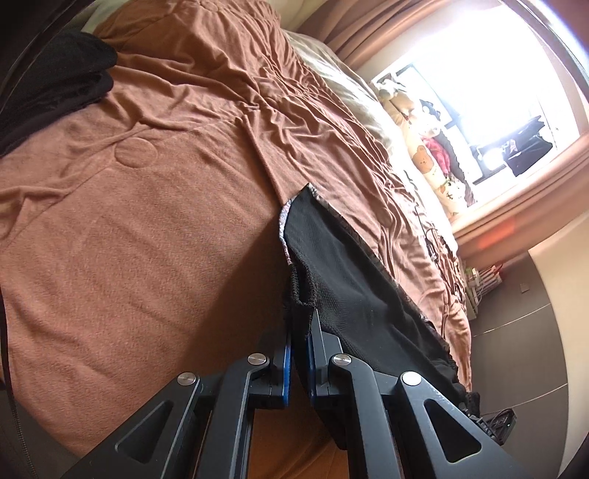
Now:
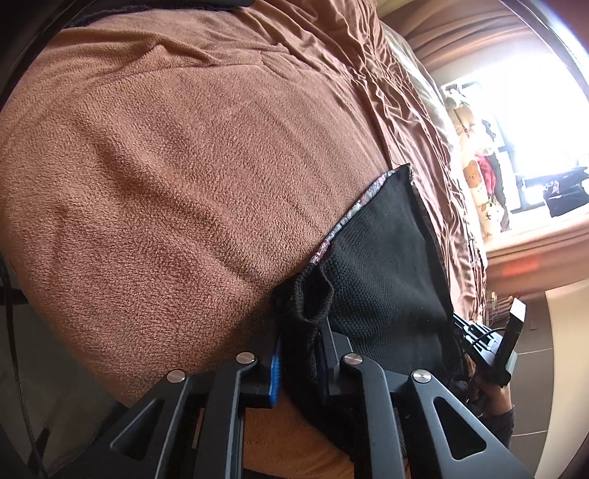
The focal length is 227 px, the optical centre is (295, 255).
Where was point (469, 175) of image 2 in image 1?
[420, 161]
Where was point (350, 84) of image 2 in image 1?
[231, 126]
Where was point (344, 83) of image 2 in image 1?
[221, 128]
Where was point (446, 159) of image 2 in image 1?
[382, 156]
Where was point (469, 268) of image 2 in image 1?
[429, 263]
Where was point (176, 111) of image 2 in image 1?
[45, 260]
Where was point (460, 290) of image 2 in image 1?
[420, 290]
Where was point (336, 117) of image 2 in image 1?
[195, 182]
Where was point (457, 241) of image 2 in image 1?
[403, 243]
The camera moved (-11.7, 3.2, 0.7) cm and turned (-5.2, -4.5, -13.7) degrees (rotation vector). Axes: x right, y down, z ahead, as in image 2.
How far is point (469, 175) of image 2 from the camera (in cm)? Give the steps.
Match in image 1: (420, 161)
Lens distortion: too large to triangulate
Depth by eye ≈ 120.1 cm
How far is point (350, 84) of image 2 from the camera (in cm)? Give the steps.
Match in image 1: (231, 126)
Lens distortion: too large to triangulate
Depth by eye ≈ 29.8 cm
